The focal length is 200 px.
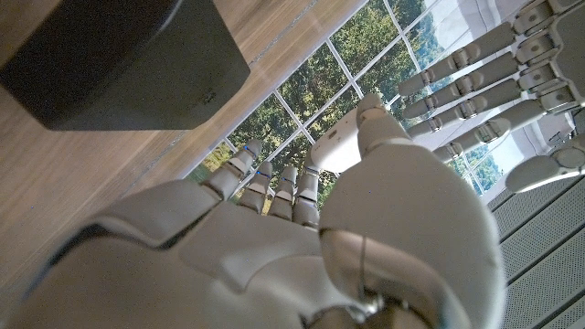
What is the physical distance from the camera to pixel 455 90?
0.199m

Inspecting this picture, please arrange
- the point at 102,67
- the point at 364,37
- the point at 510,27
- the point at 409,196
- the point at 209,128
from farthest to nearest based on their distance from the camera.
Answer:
the point at 364,37, the point at 209,128, the point at 510,27, the point at 102,67, the point at 409,196

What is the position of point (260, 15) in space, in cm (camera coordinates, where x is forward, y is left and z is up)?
(23.0, 4.1, 16.4)

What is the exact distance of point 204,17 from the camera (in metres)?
0.115

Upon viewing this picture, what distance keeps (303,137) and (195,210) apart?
57.0cm

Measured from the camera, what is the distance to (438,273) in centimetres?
4.3

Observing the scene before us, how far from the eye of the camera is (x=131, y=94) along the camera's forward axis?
11.7 cm

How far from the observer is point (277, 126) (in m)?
0.610

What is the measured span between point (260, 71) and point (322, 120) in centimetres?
27.0

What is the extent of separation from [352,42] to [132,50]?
24.03 inches

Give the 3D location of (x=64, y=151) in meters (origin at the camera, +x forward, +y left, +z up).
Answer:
(0.169, 0.193, 0.016)

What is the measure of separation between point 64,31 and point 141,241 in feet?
0.355

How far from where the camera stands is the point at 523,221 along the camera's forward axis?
1.195 metres

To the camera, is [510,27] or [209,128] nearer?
[510,27]

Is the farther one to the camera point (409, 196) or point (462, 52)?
point (462, 52)

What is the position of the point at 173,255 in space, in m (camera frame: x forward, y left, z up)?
(0.055, 0.033, -0.021)

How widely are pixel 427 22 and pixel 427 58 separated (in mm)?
92

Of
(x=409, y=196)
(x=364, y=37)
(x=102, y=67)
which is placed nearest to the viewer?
(x=409, y=196)

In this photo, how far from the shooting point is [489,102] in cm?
18.6

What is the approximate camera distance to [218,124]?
0.475 metres

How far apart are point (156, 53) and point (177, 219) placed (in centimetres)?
9.0

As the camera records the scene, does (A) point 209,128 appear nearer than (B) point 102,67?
No

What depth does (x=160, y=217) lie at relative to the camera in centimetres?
6.1
